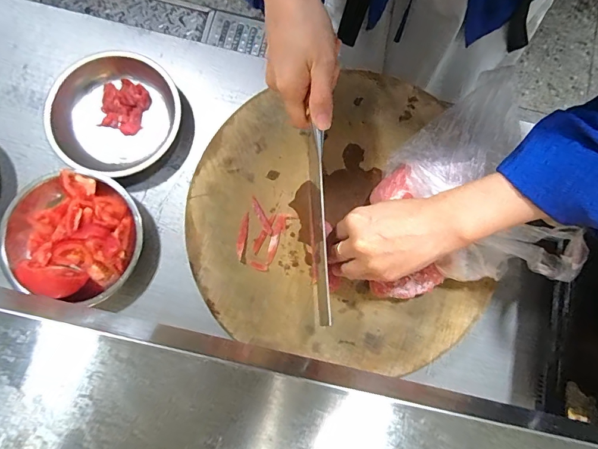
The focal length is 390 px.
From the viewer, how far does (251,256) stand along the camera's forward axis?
0.425 metres

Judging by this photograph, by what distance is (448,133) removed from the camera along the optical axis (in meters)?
0.380

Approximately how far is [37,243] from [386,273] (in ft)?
1.268

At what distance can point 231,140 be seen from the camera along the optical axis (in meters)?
0.443

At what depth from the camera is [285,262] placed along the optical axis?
42.5 cm

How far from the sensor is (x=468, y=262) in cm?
36.5

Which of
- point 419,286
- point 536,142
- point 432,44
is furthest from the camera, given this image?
point 432,44

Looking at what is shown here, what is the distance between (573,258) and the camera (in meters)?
0.328

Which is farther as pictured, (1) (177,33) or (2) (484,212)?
(1) (177,33)

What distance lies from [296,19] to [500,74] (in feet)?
0.741

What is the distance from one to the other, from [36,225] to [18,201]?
3.1 cm

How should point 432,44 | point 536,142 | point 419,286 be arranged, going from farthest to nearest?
1. point 432,44
2. point 419,286
3. point 536,142

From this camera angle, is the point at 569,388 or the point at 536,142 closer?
the point at 536,142

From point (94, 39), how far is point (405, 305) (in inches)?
19.45

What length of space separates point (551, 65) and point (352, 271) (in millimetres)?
1343

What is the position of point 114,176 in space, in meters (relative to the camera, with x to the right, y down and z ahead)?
(-0.205, -0.054, 0.458)

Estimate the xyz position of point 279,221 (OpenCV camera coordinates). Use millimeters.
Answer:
(-20, -3, 431)

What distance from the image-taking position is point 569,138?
10.51 inches

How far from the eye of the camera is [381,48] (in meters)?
0.654

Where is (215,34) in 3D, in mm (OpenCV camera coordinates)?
(-278, -638, 1340)

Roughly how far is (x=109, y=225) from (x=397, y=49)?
0.498 m

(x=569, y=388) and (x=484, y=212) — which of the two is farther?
(x=569, y=388)

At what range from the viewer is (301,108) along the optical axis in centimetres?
34.7
